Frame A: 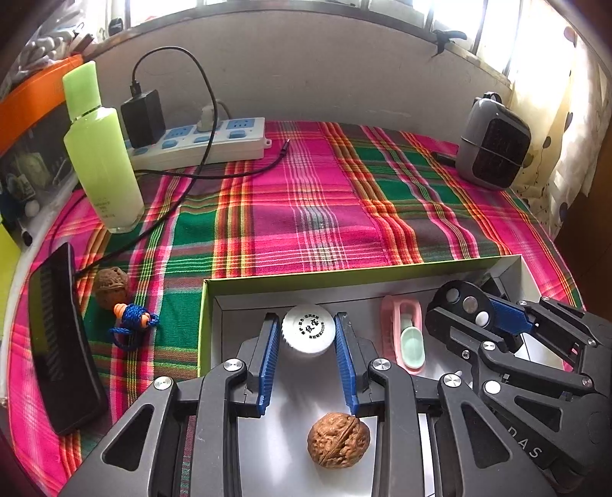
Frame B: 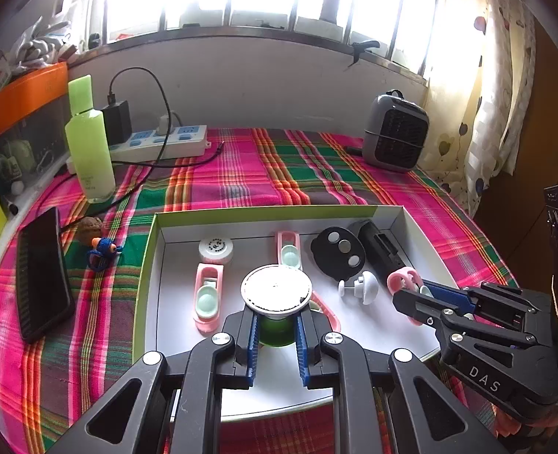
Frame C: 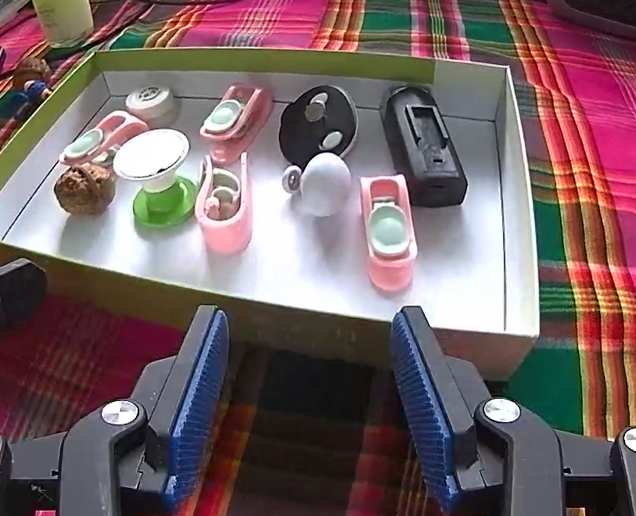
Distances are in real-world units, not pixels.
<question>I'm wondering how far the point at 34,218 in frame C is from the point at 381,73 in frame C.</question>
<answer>Around 7.7 inches.</answer>
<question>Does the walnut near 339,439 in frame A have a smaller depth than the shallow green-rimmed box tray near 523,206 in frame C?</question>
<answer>Yes.</answer>
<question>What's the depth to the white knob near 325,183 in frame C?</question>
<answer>Around 7.6 inches.</answer>
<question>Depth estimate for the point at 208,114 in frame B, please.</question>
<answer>Around 17.5 inches.</answer>
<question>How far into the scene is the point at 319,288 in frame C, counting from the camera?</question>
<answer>Around 7.3 inches.</answer>
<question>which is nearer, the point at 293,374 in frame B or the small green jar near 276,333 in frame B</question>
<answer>The small green jar near 276,333 in frame B.</answer>
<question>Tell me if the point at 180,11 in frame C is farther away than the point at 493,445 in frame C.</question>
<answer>Yes.</answer>
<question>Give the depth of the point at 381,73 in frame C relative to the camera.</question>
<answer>Around 9.0 inches.</answer>
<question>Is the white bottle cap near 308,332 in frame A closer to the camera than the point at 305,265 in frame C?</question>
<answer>Yes.</answer>
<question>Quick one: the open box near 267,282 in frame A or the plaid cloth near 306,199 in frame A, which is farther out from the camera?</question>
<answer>The plaid cloth.</answer>
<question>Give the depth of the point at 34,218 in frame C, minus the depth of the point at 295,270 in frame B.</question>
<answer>4.1 inches.</answer>
